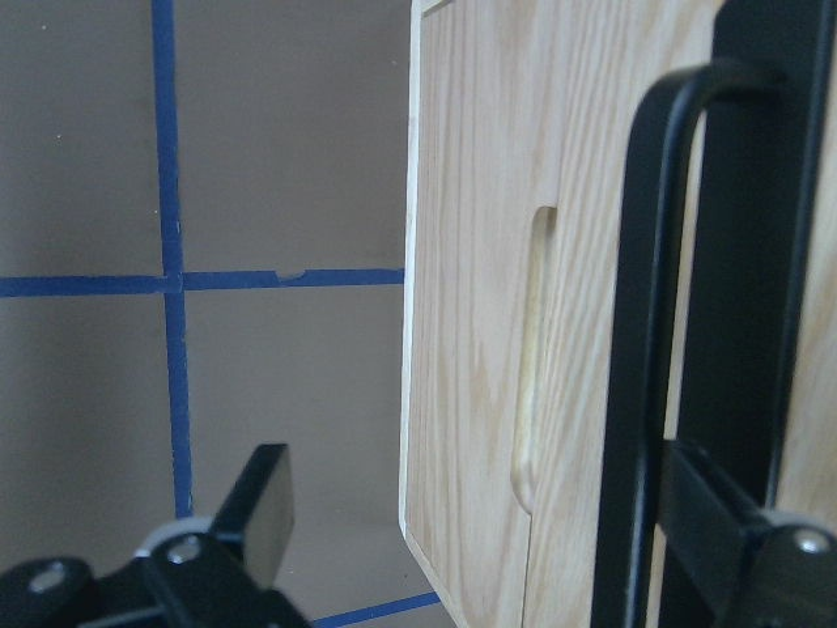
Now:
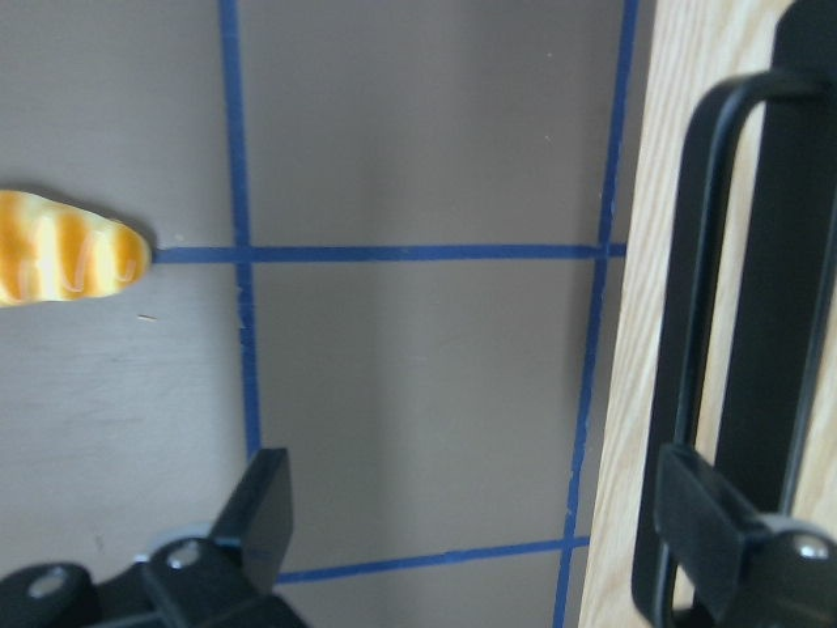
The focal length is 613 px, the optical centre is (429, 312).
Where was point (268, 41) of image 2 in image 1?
out of view
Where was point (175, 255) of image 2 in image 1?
out of view
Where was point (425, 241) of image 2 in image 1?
out of view
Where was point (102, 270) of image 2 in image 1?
out of view
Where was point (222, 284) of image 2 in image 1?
out of view
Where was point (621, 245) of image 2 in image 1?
[203, 275]
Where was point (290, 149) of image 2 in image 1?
out of view
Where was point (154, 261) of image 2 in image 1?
out of view
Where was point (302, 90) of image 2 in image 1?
out of view
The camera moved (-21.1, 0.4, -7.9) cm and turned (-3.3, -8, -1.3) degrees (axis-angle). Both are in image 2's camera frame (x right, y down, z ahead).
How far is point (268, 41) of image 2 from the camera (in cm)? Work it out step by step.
Same point in image 1: out of view, so can't triangulate
Depth ≈ 33.9 cm
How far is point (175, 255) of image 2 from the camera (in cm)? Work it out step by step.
Same point in image 1: out of view, so can't triangulate
Depth ≈ 36.0 cm
